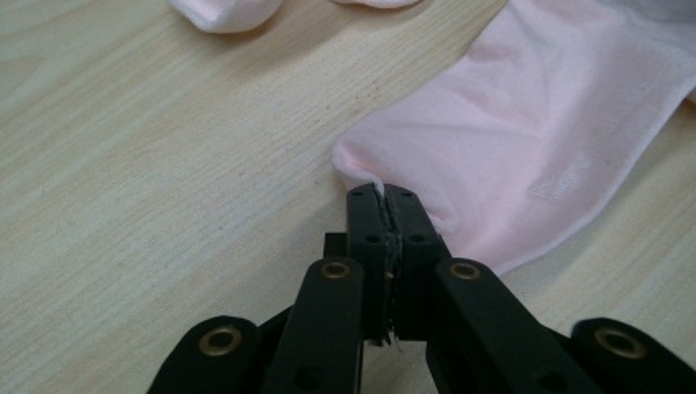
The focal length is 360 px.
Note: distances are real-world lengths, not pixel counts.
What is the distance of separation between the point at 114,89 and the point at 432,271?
13.0 centimetres

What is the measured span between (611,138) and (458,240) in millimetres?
56

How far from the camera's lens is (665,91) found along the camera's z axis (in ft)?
0.40

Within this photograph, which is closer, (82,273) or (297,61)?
(82,273)

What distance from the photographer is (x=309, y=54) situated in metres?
0.14

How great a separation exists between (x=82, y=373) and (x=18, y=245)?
0.05 meters

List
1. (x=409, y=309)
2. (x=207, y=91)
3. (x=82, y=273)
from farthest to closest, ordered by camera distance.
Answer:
(x=207, y=91), (x=82, y=273), (x=409, y=309)

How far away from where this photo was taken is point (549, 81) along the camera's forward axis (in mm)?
121

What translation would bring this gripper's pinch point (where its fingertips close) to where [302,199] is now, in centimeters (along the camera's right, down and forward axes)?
(-2.5, -0.7, 0.5)

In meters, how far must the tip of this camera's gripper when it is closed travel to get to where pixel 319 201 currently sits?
0.02

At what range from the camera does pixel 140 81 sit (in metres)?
0.13

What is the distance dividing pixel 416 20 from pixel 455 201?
0.09 meters

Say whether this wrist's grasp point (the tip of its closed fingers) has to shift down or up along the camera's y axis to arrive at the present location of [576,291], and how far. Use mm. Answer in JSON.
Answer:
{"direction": "down", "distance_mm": 22}

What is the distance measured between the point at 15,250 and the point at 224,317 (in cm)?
9.6

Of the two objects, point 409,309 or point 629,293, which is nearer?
point 409,309

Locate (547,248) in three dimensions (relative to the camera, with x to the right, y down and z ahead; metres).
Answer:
(0.061, 0.016, 0.108)

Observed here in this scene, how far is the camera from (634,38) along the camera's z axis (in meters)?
0.13

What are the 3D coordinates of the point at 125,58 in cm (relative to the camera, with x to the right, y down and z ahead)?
(-8.4, -5.3, 13.4)

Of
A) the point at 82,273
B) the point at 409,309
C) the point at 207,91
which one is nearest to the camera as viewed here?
the point at 409,309

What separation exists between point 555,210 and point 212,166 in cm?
10.7

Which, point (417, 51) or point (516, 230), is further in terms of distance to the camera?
point (417, 51)

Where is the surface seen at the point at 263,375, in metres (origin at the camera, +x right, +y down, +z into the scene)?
(-0.014, 0.030, 0.059)

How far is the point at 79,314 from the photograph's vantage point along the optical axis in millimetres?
106

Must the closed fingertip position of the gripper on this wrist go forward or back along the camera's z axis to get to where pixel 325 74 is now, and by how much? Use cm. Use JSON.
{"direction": "forward", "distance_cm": 2.0}

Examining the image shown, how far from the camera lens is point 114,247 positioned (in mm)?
113

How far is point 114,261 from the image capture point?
4.38 inches

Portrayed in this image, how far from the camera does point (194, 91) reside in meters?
0.13
